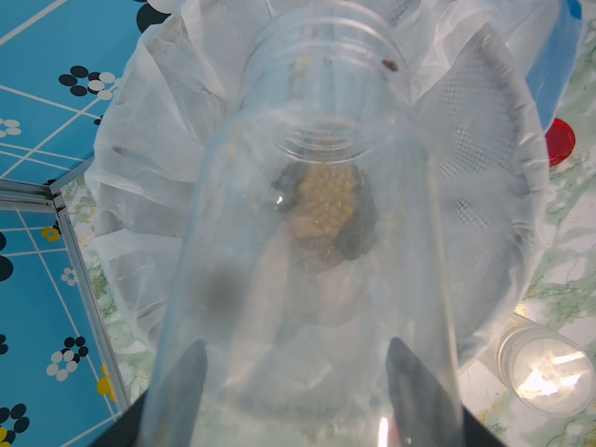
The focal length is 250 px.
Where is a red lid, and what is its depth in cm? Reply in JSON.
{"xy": [559, 135], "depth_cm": 28.1}
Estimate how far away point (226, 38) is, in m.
0.161
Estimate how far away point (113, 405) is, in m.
0.435
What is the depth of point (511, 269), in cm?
10.9
